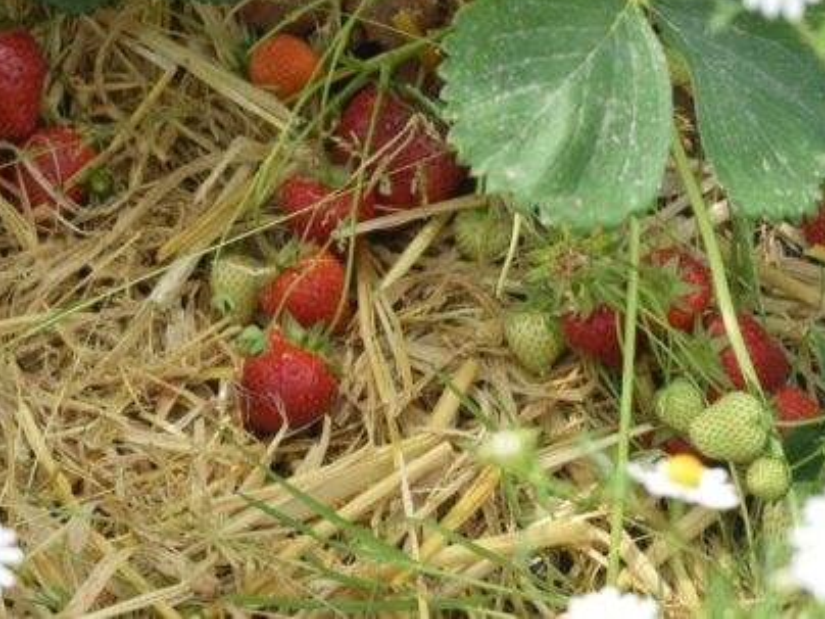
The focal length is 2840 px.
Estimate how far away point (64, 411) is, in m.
0.773
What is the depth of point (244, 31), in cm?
84.1
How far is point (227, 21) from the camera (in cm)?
83.8
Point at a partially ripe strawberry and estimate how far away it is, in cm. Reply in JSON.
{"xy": [397, 150], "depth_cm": 78.8}
